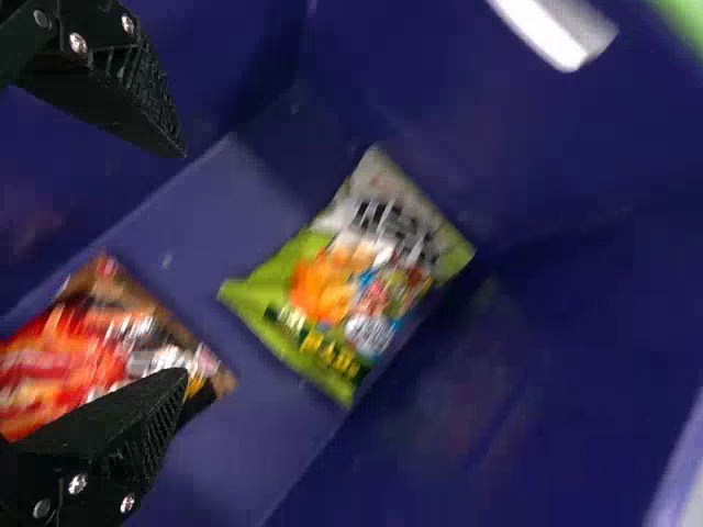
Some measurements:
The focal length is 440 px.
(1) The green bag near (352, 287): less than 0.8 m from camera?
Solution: Yes
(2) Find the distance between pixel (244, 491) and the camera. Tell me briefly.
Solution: The range from the camera to pixel (244, 491) is 0.399 m.
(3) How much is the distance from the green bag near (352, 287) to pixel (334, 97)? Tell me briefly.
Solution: Going straight from the green bag near (352, 287) to pixel (334, 97) covers 0.199 m.
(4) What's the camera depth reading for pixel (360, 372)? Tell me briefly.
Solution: Pixel (360, 372) appears at a camera distance of 0.413 m.
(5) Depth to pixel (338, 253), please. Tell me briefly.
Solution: Pixel (338, 253) lies at roughly 0.423 m from the camera.
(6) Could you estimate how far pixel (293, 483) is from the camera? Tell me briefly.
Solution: Pixel (293, 483) lies at roughly 0.411 m from the camera.
